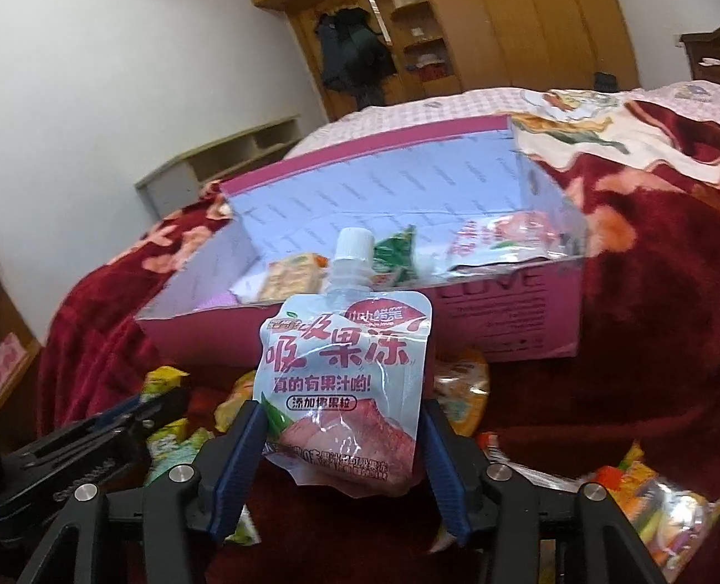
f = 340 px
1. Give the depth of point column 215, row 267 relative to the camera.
29.8 cm.
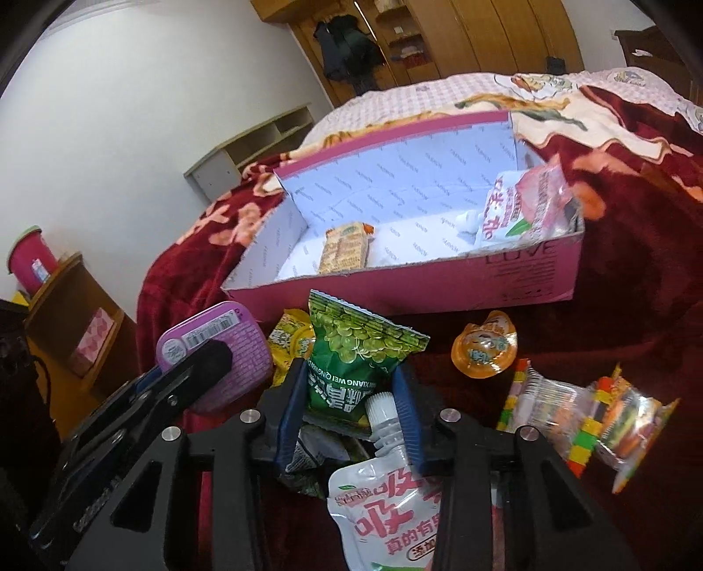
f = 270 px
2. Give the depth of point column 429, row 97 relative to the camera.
69.2 cm.
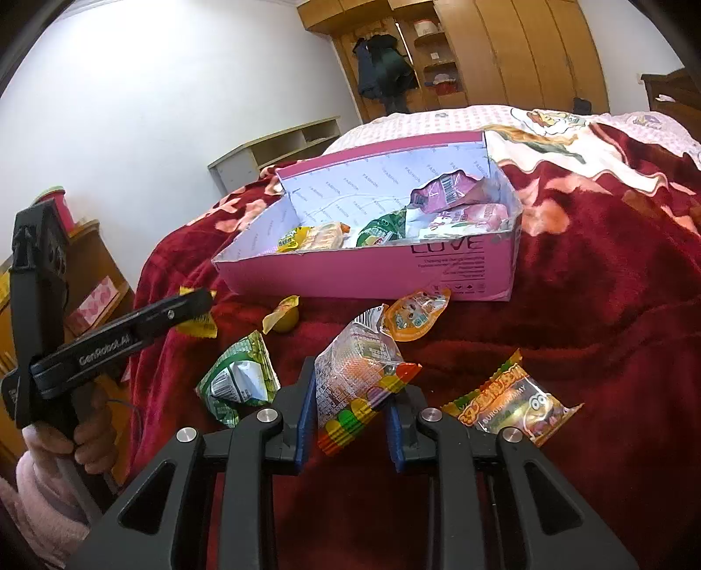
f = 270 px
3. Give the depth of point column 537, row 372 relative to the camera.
11.4 cm.
